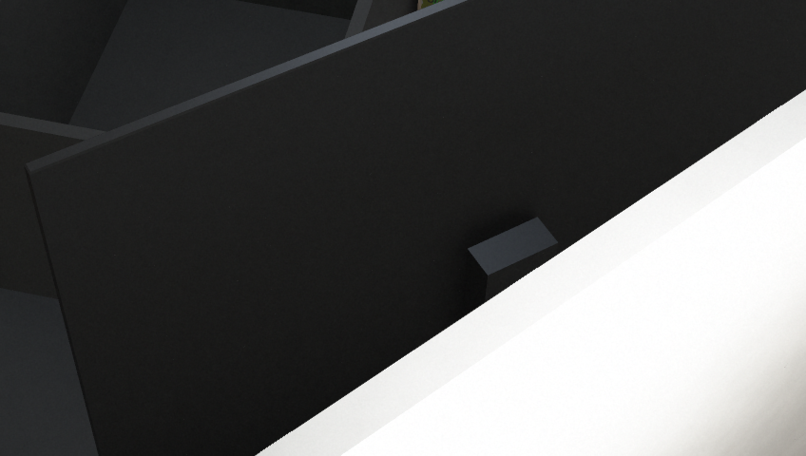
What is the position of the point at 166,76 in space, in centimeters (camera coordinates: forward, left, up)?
(149.0, 22.7, 14.6)

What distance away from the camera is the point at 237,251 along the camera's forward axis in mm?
890

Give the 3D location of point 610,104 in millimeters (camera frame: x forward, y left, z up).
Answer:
(988, -132, 79)

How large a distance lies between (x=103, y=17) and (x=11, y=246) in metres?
0.304

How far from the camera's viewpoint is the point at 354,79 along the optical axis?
2.738 ft

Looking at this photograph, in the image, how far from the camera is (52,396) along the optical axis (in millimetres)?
1268

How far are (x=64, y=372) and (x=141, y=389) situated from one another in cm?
36.4

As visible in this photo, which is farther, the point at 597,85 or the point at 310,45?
the point at 310,45

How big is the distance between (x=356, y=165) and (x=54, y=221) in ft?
0.607

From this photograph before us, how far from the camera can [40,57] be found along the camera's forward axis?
134.7 centimetres

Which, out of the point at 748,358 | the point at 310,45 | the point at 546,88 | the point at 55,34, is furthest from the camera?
the point at 310,45

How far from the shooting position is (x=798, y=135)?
693 mm

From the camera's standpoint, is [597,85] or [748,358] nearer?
[748,358]

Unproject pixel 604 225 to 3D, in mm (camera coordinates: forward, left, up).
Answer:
(659, -86, 1)

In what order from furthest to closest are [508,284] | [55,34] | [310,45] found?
1. [310,45]
2. [55,34]
3. [508,284]

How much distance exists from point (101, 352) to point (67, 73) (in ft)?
1.920

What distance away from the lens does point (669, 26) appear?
959mm

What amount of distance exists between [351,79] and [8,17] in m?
0.526

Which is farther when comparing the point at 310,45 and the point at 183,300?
the point at 310,45

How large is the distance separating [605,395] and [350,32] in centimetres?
55.8

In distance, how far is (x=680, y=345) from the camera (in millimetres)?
763

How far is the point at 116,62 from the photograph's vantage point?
1.500 meters

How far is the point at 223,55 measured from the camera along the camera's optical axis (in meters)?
1.509
